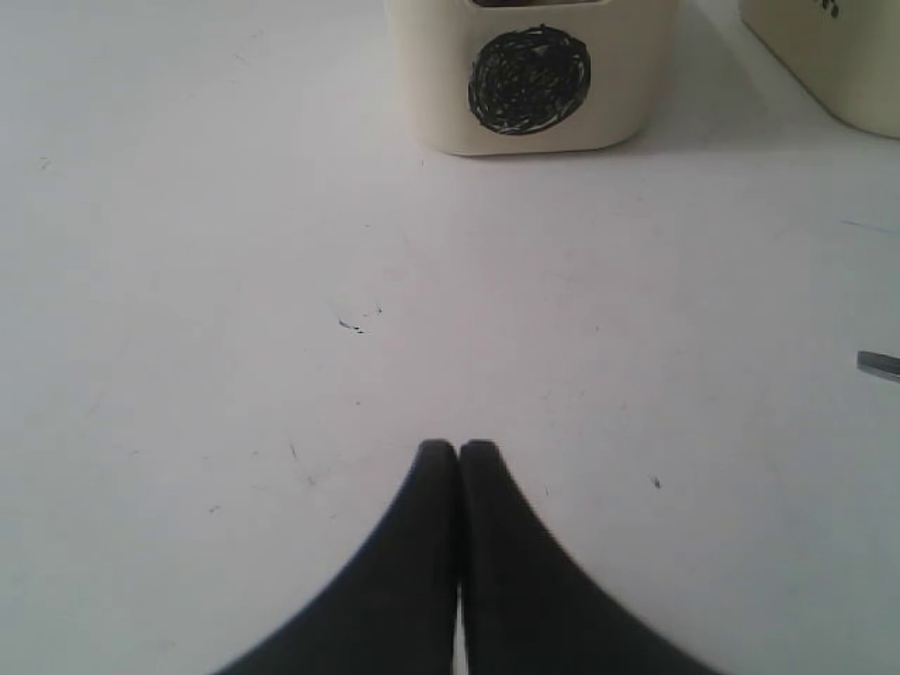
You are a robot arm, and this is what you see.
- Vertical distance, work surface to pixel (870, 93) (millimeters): 31
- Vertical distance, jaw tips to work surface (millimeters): 121
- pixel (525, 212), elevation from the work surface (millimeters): 0
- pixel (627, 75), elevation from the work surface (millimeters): 50
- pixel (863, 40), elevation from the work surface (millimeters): 59
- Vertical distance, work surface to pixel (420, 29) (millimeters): 83
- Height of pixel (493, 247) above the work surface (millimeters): 0
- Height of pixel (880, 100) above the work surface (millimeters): 29
